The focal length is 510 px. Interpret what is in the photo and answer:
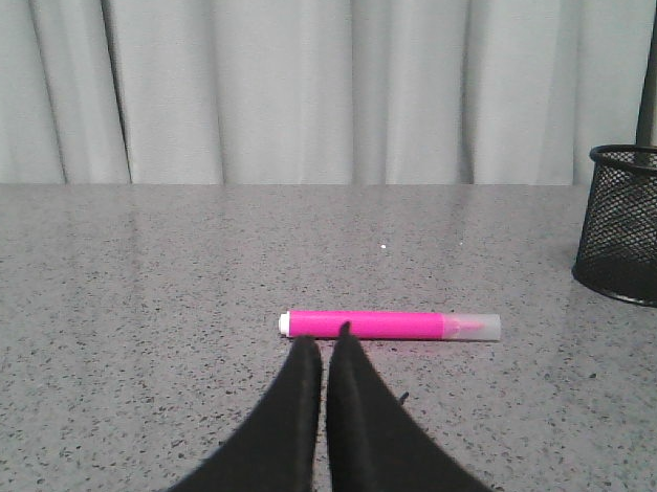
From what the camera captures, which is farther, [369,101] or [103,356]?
[369,101]

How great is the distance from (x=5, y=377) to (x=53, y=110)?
1.334 ft

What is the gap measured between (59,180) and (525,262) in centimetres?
52.0

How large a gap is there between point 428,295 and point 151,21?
0.413 metres

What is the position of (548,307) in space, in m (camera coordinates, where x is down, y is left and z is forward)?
(0.042, -0.150, 0.358)

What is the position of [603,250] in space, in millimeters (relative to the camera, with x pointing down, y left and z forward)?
(3, -196, 373)

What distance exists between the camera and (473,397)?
10.46 inches

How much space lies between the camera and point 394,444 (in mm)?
74

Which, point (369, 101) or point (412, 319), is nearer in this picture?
point (412, 319)

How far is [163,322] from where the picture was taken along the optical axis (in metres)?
0.326

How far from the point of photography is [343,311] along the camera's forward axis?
313 mm

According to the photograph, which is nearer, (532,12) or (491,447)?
(491,447)

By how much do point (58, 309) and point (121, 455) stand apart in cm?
15.1

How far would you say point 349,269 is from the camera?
40.6 centimetres

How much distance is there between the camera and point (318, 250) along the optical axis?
43.9cm

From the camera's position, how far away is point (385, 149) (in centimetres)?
64.1

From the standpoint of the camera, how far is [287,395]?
8.6 centimetres

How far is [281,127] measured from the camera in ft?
2.035

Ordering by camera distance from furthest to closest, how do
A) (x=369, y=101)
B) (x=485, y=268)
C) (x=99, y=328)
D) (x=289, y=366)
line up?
1. (x=369, y=101)
2. (x=485, y=268)
3. (x=99, y=328)
4. (x=289, y=366)

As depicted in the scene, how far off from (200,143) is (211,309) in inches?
12.29

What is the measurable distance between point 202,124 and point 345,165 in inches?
6.89

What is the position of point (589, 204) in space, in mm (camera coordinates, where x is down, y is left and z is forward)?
(-31, -195, 389)

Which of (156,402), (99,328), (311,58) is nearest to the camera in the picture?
(156,402)
